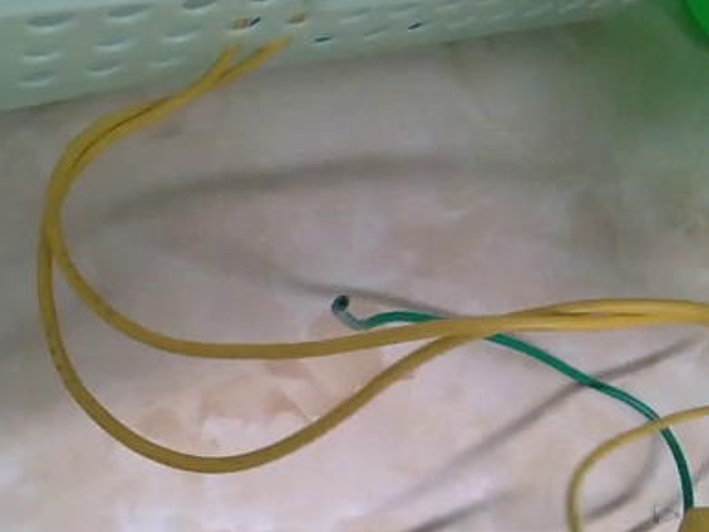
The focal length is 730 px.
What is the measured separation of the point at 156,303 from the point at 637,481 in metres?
0.166

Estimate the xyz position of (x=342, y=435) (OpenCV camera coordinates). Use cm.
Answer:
(-0.3, 4.6, 19.8)

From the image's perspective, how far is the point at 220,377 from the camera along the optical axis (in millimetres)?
185

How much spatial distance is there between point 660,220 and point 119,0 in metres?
0.218

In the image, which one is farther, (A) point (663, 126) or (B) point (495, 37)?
(A) point (663, 126)

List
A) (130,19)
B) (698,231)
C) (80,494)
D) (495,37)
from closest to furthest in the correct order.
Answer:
(130,19) → (80,494) → (495,37) → (698,231)

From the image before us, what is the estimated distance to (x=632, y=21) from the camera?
27.8cm

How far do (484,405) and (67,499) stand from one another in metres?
0.120

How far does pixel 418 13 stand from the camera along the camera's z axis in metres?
0.188

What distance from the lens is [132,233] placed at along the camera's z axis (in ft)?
0.593

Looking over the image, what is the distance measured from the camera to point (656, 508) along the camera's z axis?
0.798 feet

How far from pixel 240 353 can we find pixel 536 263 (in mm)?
104

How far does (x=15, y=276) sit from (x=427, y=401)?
116mm

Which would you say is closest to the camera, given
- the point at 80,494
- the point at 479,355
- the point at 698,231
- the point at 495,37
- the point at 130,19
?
the point at 130,19

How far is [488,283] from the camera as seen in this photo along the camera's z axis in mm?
228

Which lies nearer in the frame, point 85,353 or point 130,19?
point 130,19

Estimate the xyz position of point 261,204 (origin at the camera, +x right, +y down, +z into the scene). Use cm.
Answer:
(-2.6, -1.7, 19.8)

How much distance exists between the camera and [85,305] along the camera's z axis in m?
0.173

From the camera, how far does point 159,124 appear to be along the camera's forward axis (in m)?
0.189

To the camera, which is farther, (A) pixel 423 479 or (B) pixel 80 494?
(A) pixel 423 479

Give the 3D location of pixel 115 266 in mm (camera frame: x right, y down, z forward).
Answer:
(-60, 0, 177)

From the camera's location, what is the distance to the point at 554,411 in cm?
23.1

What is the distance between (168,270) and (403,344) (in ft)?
0.231
